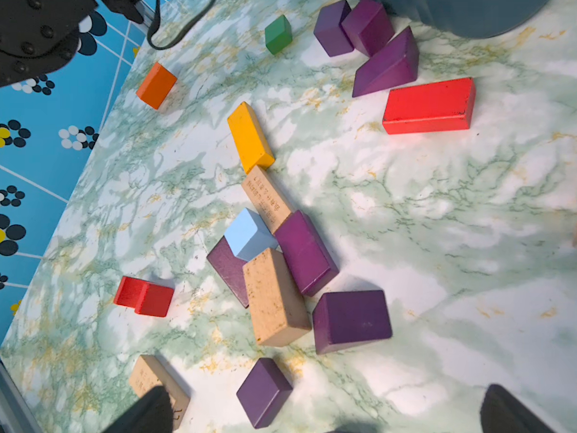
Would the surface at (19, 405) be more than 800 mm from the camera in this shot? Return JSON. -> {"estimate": false}
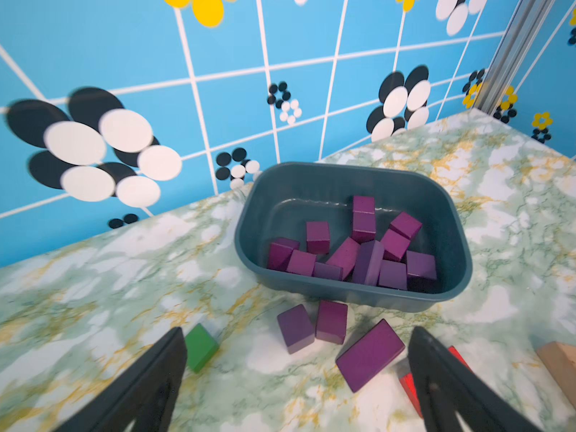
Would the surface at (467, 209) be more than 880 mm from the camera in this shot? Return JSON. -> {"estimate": false}
